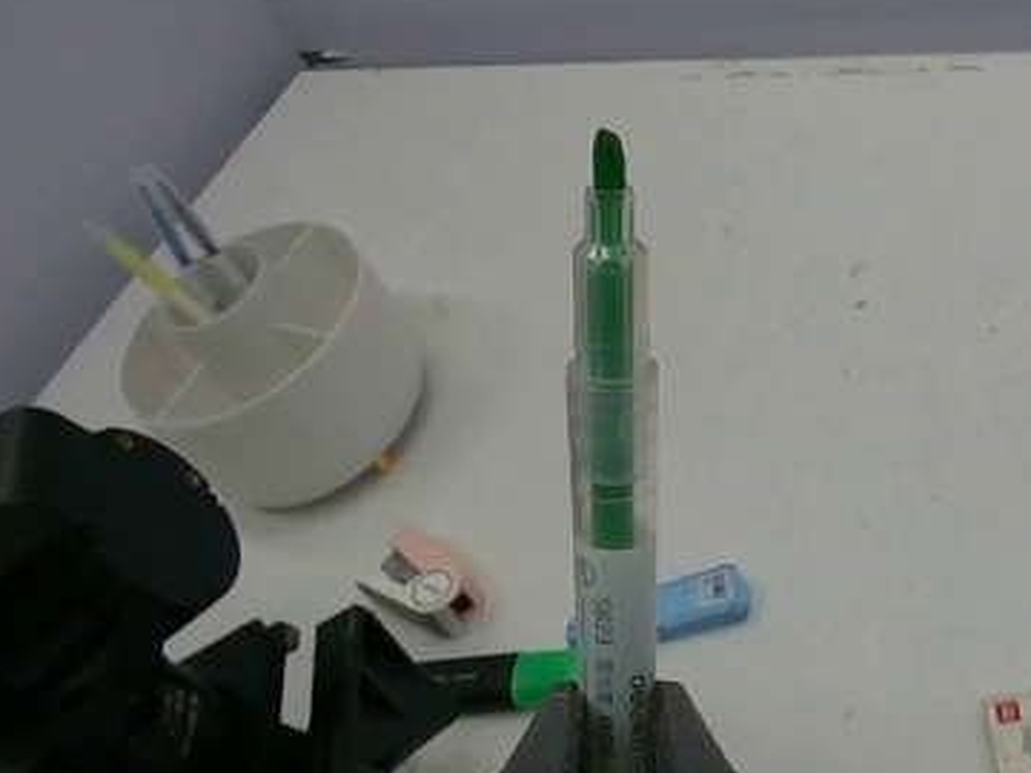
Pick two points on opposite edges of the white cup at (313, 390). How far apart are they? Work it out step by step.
Physical size ≈ 14.0 cm
Edge pixels: (183, 275), (385, 454)
Size in the image = sqrt((385 - 183)^2 + (454 - 275)^2) = 270 px
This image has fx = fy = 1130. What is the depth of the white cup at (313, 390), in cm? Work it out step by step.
Depth = focal length * physical size / size in the image = 1130 * 14.0 / 270 = 58.6 cm
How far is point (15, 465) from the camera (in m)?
0.28
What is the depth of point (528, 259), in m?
0.70
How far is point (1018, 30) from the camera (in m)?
0.69
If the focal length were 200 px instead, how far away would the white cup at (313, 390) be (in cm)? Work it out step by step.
Depth = focal length * physical size / size in the image = 200 * 14.0 / 270 = 10.4 cm
